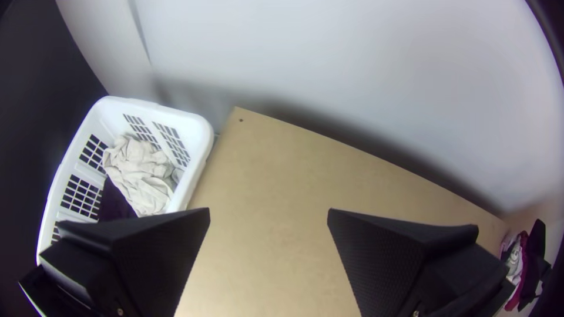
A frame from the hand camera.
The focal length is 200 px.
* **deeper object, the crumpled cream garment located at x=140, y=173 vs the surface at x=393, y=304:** the crumpled cream garment located at x=140, y=173
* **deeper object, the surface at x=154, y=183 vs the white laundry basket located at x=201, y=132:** the surface at x=154, y=183
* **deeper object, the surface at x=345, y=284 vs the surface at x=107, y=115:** the surface at x=107, y=115
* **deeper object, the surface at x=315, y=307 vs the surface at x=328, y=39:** the surface at x=328, y=39
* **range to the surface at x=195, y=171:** 30 cm
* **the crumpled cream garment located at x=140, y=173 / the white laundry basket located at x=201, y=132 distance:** 29 cm
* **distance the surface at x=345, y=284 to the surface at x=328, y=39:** 43 cm
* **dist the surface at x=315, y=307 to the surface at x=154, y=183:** 47 cm
